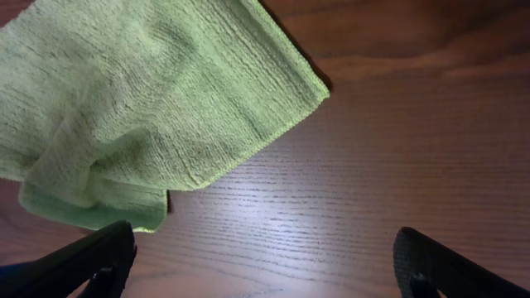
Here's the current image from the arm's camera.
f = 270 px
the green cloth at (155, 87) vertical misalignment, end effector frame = 2.5 cm up
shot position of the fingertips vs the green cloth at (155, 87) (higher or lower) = Lower
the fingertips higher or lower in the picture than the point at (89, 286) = Higher
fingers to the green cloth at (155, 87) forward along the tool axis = 14.6 cm
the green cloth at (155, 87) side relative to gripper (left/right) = Left
